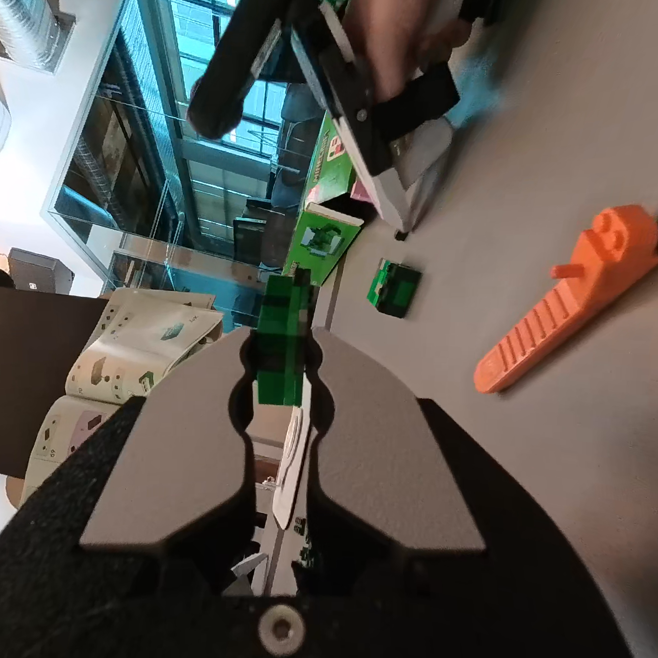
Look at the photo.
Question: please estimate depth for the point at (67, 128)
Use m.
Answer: about 2.680 m

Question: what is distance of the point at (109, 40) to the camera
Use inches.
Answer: about 116.0 in

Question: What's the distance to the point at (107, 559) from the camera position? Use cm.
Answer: about 5.4 cm

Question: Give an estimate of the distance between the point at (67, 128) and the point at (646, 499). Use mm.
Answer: about 3563 mm

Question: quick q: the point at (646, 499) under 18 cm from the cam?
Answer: yes

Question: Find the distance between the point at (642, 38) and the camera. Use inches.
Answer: about 5.6 in

